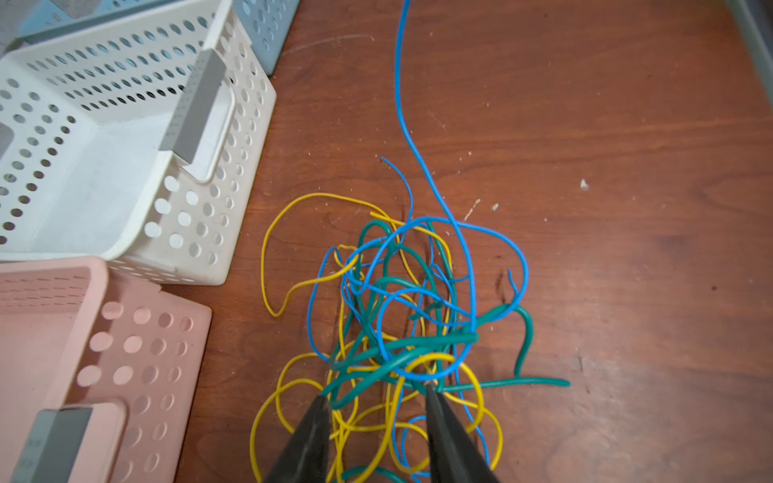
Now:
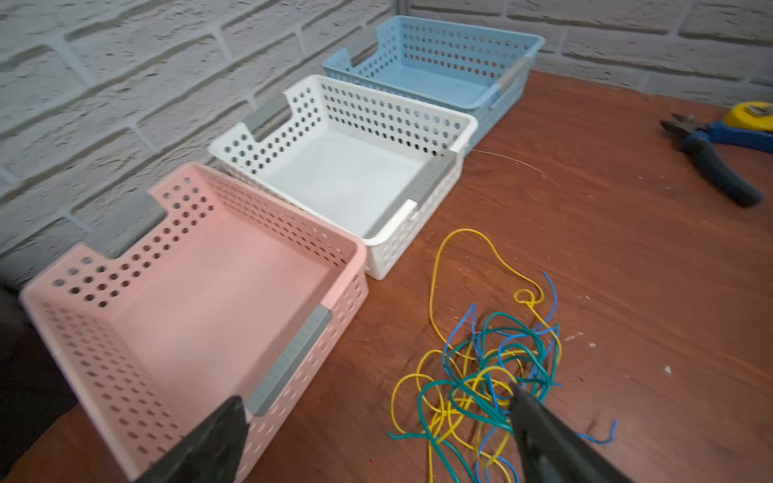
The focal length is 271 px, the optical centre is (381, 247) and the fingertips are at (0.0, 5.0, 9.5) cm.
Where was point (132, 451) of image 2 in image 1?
out of view
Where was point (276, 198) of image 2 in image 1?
out of view
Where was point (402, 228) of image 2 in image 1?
[196, 200]
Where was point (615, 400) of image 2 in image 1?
[543, 257]
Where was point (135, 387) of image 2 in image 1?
out of view
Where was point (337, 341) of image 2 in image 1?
[190, 401]
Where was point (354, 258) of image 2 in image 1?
[88, 291]
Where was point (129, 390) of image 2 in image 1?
out of view
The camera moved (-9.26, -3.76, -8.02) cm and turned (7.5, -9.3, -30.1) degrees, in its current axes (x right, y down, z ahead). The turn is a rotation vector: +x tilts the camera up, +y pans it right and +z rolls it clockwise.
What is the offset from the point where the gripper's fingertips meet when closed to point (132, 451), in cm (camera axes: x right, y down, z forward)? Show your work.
Same point in image 1: out of view, so can't triangulate
Estimated depth ≈ 17.5 cm
Right of the camera ≈ -16.1 cm
Down from the camera ≈ 12.4 cm
Offset = (right, down, depth) - fingertips = (-16.1, 12.4, 17.5) - (0.0, 5.0, 9.5) = (-16.1, 7.4, 8.0) cm
Is that point where the fingertips would close? no
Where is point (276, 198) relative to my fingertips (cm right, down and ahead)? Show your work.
Same point in image 1: out of view, so can't triangulate
Estimated depth ≈ 28.8 cm
Right of the camera ≈ -11.1 cm
Down from the camera ≈ -4.9 cm
Offset = (right, down, depth) - fingertips = (-11.1, -4.9, 28.8) - (0.0, 5.0, 9.5) = (-11.1, -9.9, 19.3) cm
Is that point where the fingertips would close? no
